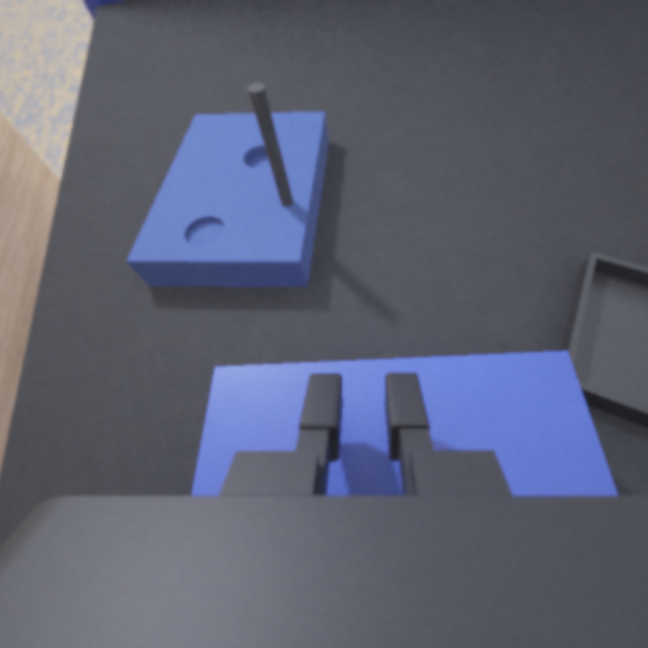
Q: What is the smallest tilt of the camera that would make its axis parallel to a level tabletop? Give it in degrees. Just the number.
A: 58
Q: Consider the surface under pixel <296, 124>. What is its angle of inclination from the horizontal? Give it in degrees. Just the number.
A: 0
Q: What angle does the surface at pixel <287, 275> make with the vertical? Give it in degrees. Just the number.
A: 0
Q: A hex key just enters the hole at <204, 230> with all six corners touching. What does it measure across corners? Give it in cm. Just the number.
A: 2
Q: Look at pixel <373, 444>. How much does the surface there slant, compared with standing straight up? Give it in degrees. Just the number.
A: 90
